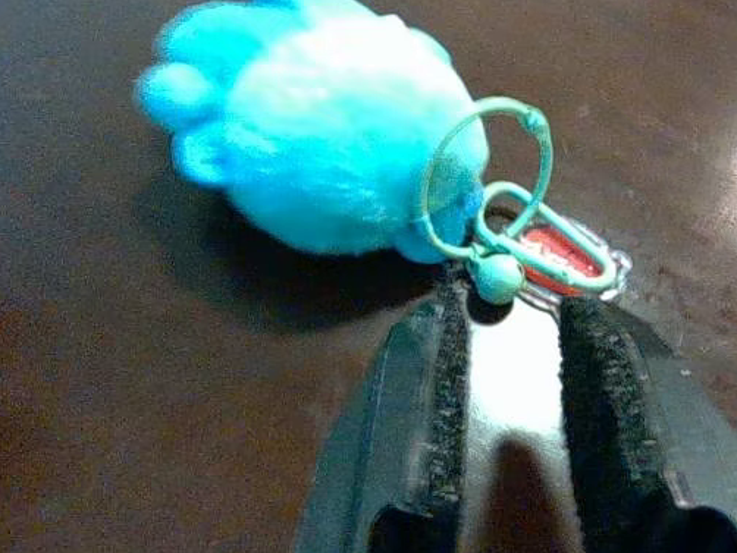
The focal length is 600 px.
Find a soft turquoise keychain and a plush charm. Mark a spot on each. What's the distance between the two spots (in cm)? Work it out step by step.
Soft turquoise keychain: at (496, 260), depth ≈ 13.7 cm
Plush charm: at (307, 106), depth ≈ 11.5 cm
Difference in the image plane ≈ 4.9 cm
Depth difference = 13.7 - 11.5 = 2.2 cm
Straight-line distance = sqrt(difference in the image plane^2 + depth difference^2) = sqrt(4.9^2 + 2.2^2) = 5.4 cm
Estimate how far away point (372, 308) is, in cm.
13.4
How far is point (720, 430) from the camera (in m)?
0.073
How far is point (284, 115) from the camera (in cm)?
11.5
